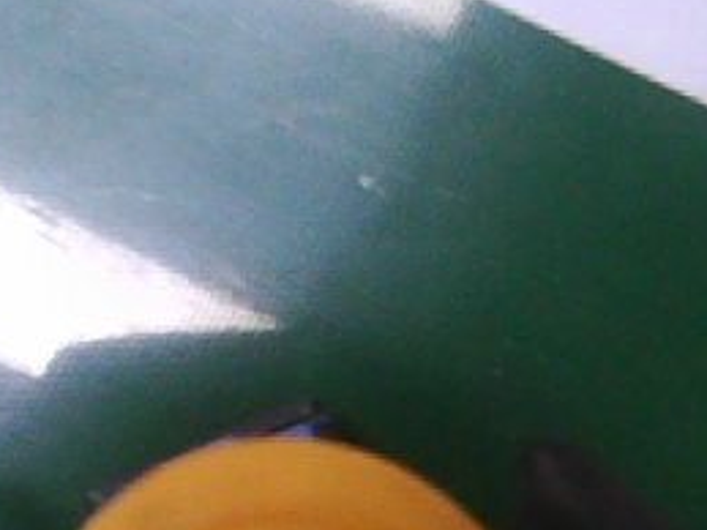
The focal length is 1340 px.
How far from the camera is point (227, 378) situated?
0.552ft

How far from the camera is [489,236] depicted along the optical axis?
0.17 metres

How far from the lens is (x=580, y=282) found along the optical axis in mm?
174

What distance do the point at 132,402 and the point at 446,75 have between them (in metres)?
0.06

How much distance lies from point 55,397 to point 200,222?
28 millimetres

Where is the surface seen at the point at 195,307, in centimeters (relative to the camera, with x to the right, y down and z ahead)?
(-2.0, 0.5, 16.8)

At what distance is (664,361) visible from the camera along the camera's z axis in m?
0.17

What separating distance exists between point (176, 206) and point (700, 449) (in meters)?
0.07

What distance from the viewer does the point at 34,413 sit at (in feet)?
0.54

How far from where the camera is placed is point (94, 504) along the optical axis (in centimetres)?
16.5

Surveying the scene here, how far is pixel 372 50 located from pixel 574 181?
0.100 ft

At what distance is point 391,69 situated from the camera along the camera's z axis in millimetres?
174

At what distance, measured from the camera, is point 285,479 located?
0.10m

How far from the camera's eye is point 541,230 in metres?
0.17

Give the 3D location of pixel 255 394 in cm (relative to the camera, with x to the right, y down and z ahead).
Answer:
(-1.2, 1.6, 16.8)

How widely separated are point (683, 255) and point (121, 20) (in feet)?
0.25

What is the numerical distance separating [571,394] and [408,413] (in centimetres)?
2.0

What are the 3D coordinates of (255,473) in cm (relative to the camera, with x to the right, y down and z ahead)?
(-0.8, 1.6, 10.4)
